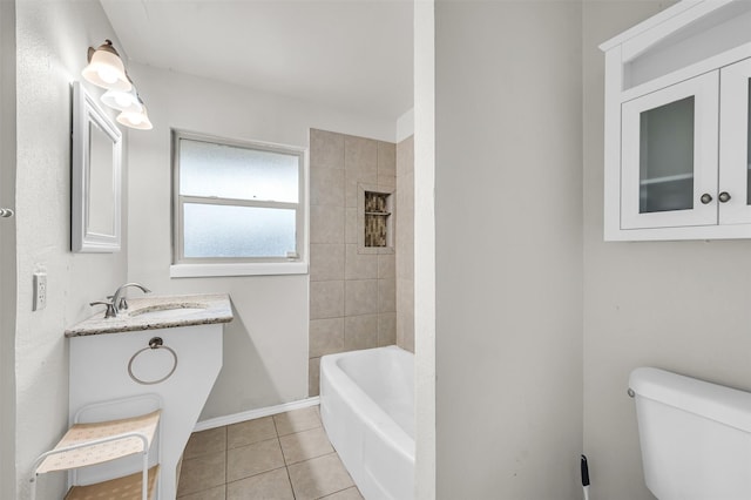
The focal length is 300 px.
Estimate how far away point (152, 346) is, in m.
1.329
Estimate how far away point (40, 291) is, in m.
1.007
